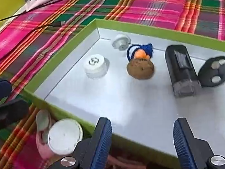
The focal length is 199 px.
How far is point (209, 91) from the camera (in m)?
0.209
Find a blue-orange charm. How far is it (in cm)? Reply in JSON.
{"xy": [140, 52], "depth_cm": 23.7}
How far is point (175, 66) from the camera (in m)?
0.210
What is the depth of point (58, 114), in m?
0.176
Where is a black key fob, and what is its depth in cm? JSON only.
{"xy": [216, 68], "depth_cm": 20.0}
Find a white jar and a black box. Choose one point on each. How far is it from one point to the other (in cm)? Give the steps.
White jar: at (95, 66), depth ~ 22.9 cm
Black box: at (181, 69), depth ~ 20.6 cm
Difference in the image plane ~ 9.5 cm
Depth difference = 22.9 - 20.6 = 2.3 cm
Total distance = sqrt(difference in the image plane**2 + depth difference**2) = sqrt(9.5**2 + 2.3**2) = 9.8 cm
